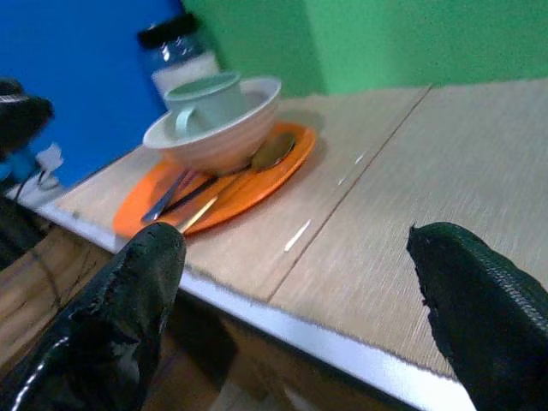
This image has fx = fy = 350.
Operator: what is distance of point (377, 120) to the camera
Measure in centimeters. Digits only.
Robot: 37.7
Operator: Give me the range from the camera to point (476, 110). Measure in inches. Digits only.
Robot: 12.9
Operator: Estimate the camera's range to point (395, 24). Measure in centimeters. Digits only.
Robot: 37.9
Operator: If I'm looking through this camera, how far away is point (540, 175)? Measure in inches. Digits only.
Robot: 9.3
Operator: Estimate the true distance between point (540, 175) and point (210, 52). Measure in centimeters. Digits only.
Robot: 46.9
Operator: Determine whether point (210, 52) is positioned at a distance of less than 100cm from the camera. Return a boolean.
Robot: True
